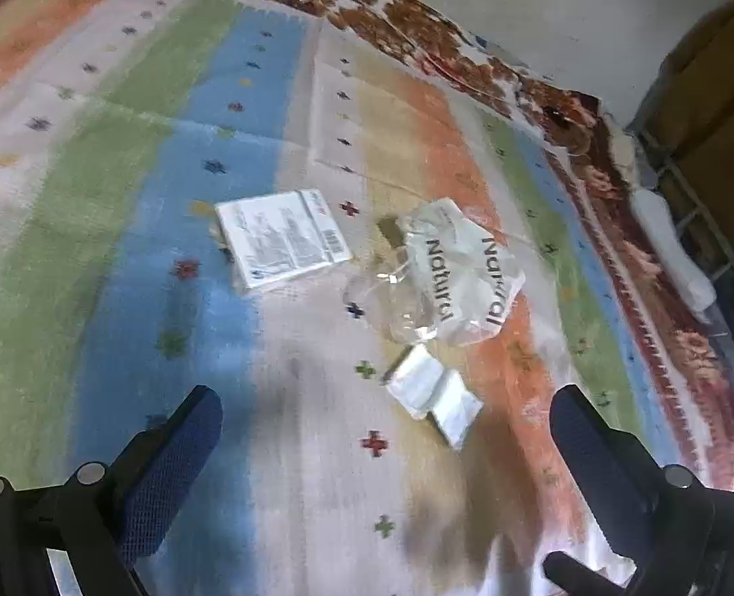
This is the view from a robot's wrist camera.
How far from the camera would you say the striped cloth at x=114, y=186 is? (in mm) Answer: It's about 281 mm away.
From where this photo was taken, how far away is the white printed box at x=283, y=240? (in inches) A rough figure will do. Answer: About 12 in from the camera.
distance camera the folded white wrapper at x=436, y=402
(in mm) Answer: Maybe 305 mm.
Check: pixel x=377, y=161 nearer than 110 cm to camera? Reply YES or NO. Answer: YES
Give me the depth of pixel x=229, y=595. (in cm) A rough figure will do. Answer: Depth: 18 cm.
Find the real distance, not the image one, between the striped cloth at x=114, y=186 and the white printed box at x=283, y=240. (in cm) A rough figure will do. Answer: It comes to 15 cm.
